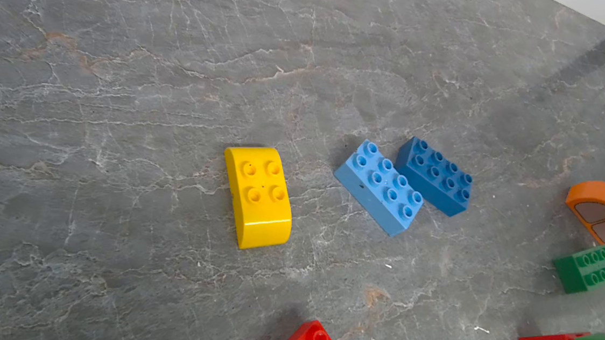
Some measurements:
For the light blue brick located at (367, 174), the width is 36 millimetres.
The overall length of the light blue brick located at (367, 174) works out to 62 millimetres.
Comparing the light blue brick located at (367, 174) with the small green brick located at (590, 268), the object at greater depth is the small green brick.
